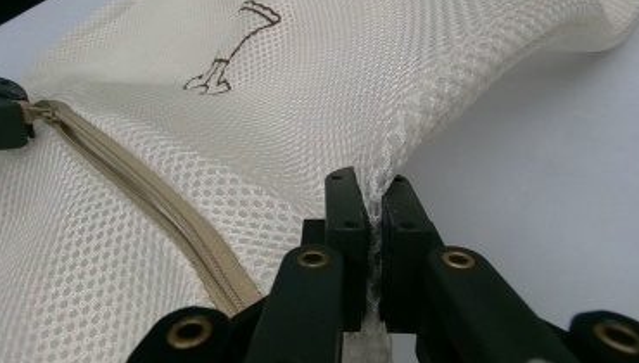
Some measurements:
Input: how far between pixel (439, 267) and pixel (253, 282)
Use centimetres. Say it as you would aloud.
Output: Five centimetres.
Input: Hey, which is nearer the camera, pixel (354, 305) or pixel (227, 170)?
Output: Pixel (354, 305).
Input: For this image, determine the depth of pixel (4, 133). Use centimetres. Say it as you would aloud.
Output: Nineteen centimetres.
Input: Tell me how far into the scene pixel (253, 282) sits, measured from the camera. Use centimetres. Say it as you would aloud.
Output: Ten centimetres.
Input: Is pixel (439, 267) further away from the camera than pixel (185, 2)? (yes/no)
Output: No.
